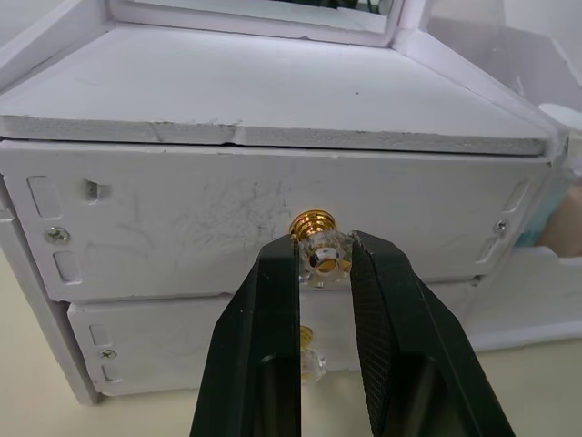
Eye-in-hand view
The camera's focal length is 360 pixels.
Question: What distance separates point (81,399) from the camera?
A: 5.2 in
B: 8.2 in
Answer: A

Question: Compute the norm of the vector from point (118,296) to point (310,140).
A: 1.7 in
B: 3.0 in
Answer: B

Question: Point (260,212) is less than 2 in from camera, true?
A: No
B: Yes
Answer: A

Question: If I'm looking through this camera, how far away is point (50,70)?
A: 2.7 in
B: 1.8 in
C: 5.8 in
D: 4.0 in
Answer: D

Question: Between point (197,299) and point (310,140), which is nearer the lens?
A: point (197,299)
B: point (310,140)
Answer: B

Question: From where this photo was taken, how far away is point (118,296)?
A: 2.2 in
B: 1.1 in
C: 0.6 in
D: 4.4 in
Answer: D

